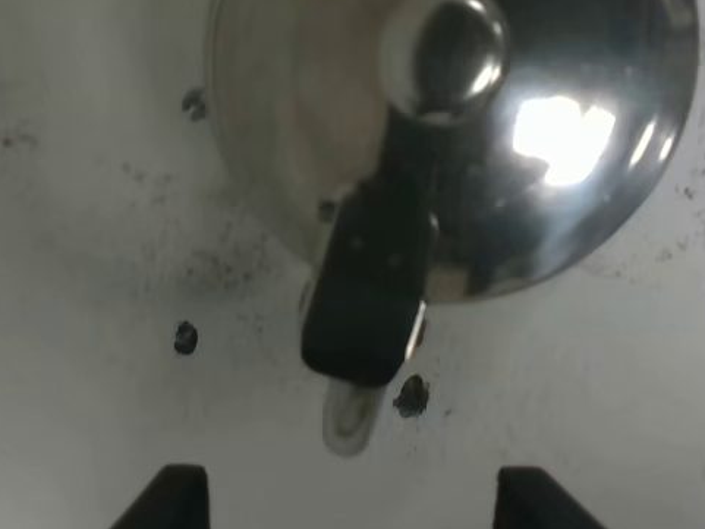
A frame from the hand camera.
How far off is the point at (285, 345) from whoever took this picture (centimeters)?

23.4 cm.

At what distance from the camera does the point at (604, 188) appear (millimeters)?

About 132 mm from the camera.

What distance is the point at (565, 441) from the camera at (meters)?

0.228 m from the camera.

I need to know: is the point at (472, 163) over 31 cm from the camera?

No

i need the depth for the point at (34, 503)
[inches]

Looks like 9.9 in.

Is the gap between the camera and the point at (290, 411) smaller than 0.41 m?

Yes

